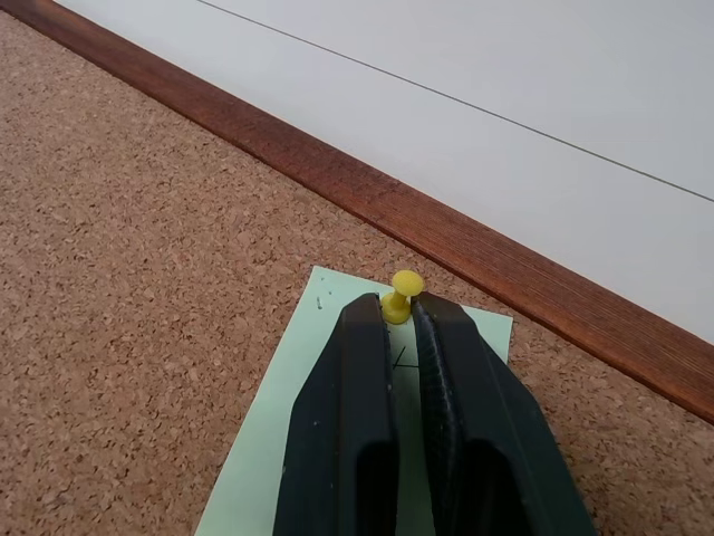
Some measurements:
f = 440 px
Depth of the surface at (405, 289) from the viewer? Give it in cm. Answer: 9.4
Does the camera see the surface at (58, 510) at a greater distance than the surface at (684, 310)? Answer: No
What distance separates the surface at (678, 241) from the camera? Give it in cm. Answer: 13.8
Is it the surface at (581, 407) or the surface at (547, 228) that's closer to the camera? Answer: surface at (581, 407)
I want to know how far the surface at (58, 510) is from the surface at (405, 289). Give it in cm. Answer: 7.8
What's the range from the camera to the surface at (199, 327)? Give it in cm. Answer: 10.3
